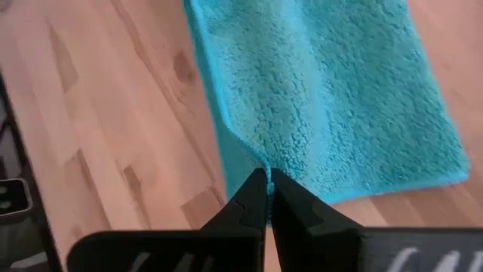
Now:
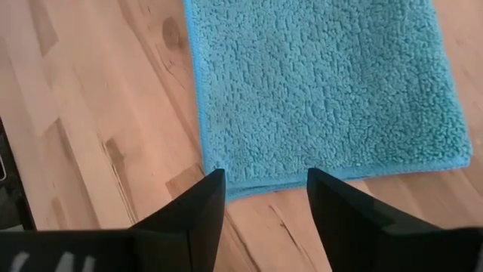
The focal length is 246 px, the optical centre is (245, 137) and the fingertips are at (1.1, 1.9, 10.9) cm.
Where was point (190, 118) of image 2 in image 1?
[201, 142]
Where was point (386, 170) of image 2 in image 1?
[393, 188]
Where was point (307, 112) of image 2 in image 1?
[315, 135]
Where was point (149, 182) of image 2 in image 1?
[165, 206]
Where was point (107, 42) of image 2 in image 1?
[122, 77]
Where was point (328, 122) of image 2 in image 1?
[334, 144]
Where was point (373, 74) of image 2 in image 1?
[371, 99]
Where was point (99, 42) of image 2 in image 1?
[116, 77]
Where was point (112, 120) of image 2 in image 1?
[129, 148]
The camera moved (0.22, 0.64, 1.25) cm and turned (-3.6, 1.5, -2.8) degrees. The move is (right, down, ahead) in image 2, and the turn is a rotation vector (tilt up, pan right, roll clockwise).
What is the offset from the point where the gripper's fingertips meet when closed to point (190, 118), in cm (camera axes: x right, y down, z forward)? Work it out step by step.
In image 1: (201, 142)
Lens distortion: small
Without the rotation = (201, 142) rotated by (3.6, -1.5, 2.8) degrees = (194, 124)
Parallax in y = 124 − 118 = 6 px, too small to triangulate
Depth by eye ≈ 18.8 cm
Right of the camera = (x − centre x) × depth / focal length = (190 − 245) × 18.8 / 246 = -4.2 cm
Down from the camera = (y − centre y) × depth / focal length = (118 − 137) × 18.8 / 246 = -1.5 cm
Offset = (right, down, depth) − fingertips = (-4.2, -1.5, 18.8) − (1.1, 1.9, 10.9) = (-5.3, -3.4, 7.9) cm
Between the fingers? no
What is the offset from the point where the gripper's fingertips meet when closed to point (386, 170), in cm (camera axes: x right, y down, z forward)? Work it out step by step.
In image 1: (393, 188)
Lens distortion: small
Without the rotation = (393, 188) rotated by (3.6, -1.5, 2.8) degrees = (380, 178)
Parallax in y = 178 − 170 = 8 px, too small to triangulate
Depth by eye ≈ 13.9 cm
Right of the camera = (x − centre x) × depth / focal length = (386 − 245) × 13.9 / 246 = 8.0 cm
Down from the camera = (y − centre y) × depth / focal length = (170 − 137) × 13.9 / 246 = 1.9 cm
Offset = (right, down, depth) − fingertips = (8.0, 1.9, 13.9) − (1.1, 1.9, 10.9) = (6.9, 0.0, 3.0) cm
Between the fingers? no
